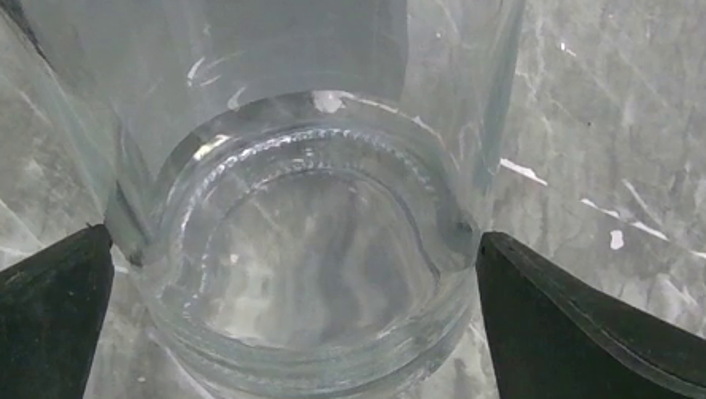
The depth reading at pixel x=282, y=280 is 0.231 m.
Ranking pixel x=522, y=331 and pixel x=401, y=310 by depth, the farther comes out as pixel x=401, y=310.
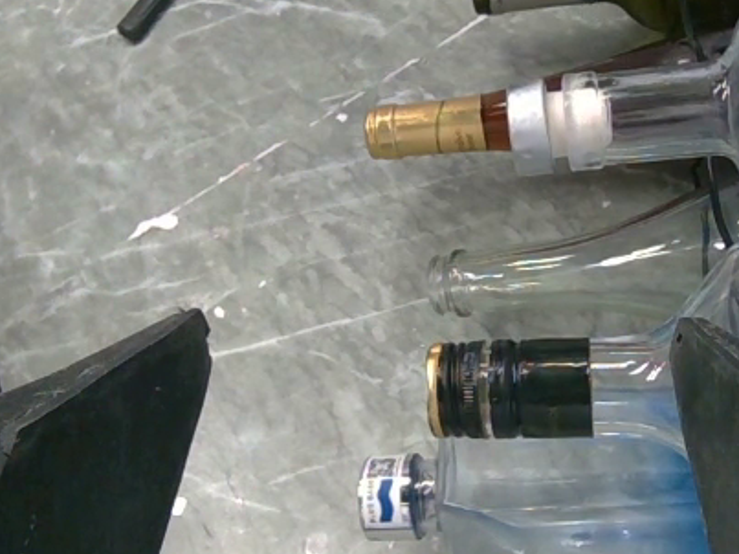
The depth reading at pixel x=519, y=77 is 0.475 m.
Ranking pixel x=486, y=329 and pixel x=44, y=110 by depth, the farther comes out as pixel x=44, y=110.
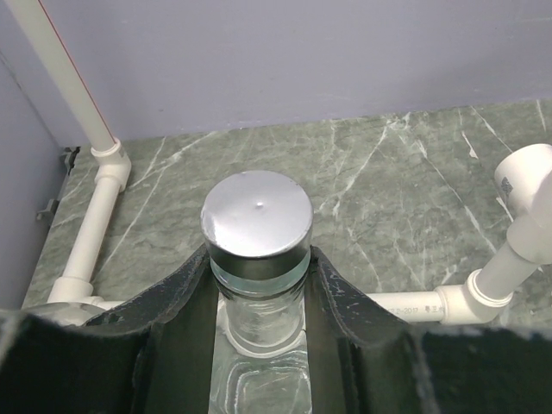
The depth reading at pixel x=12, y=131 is 0.426 m.
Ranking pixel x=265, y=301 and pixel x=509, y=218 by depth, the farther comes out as pixel x=509, y=218.
